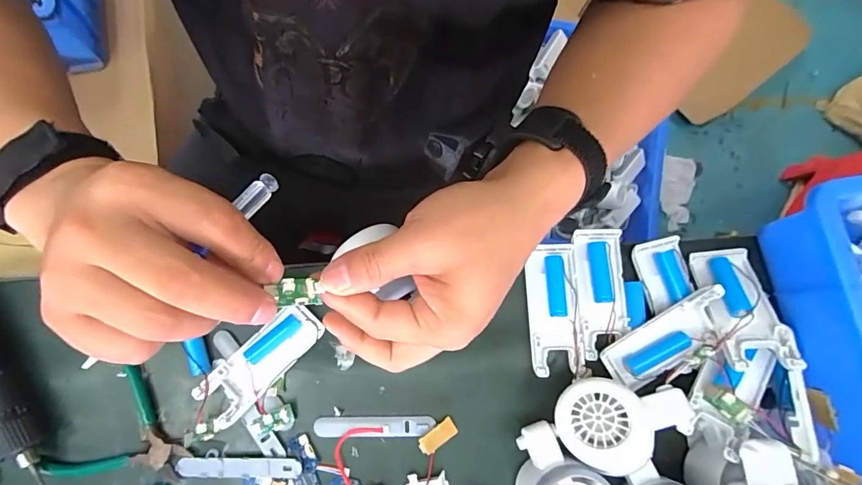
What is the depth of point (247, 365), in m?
0.336
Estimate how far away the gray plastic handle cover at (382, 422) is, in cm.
34.5
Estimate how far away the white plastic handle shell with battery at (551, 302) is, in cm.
35.5
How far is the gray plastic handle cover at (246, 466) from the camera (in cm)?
33.6
